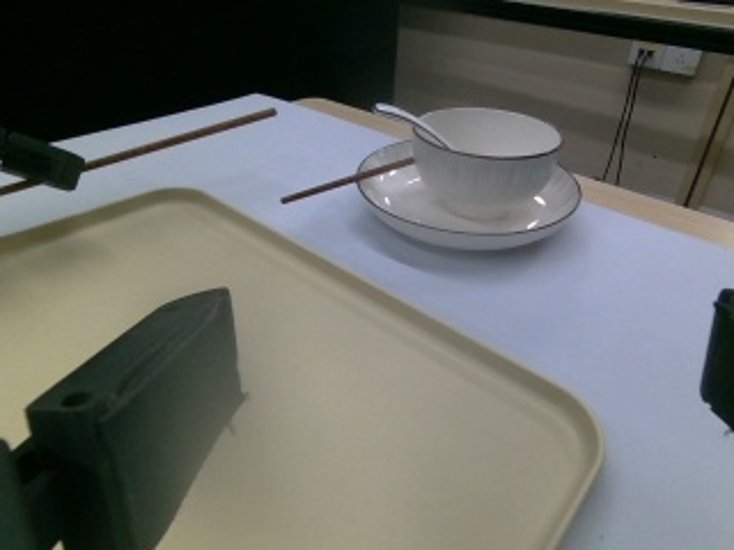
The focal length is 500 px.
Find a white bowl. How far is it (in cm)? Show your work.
Location: (487, 177)
Endpoints: (416, 163), (556, 163)
Span in pixels = 556 - 416 = 140 px
True span ≈ 10.1 cm
Depth = focal length * true span / span in pixels = 500 * 10.1 / 140 = 36.1 cm
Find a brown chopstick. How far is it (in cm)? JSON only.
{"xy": [368, 173], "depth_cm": 41.0}
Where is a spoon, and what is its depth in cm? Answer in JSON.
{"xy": [388, 111], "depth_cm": 38.1}
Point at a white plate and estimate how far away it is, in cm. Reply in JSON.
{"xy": [553, 207], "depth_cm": 39.5}
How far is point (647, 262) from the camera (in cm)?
37.4
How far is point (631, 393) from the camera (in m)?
0.267
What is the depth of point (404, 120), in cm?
38.5
